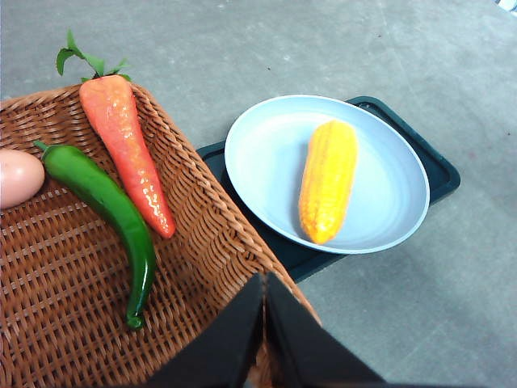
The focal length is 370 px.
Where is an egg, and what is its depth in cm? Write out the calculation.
Location: (22, 171)
Edges: (22, 151), (22, 202)
Apparent size = 202 − 151 = 51 px
Actual size ≈ 3.9 cm
Depth = focal length × actual size ÷ apparent size = 370 × 3.9 ÷ 51 = 28.3 cm
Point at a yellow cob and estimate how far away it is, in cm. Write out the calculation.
Location: (331, 162)
Edges: (303, 177), (352, 186)
Apparent size = √((352 − 303)² + (186 − 177)²) = 50 px
Actual size ≈ 4.6 cm
Depth = focal length × actual size ÷ apparent size = 370 × 4.6 ÷ 50 = 34.0 cm
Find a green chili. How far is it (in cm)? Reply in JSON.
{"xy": [67, 165], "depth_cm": 28.7}
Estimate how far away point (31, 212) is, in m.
0.29
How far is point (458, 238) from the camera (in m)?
0.37
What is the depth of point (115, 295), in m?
0.26
